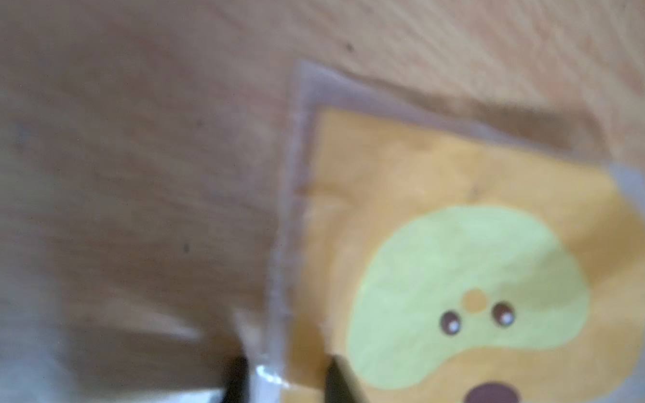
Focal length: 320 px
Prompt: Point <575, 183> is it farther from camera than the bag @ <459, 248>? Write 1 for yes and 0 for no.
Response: 1

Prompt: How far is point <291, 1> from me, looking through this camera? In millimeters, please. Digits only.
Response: 77

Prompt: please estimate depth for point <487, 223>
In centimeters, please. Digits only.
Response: 11.9

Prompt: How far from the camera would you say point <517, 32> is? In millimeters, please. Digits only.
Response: 119

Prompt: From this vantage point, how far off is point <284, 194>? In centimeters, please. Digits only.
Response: 8.6

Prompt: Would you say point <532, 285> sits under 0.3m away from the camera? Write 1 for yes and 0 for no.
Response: 1

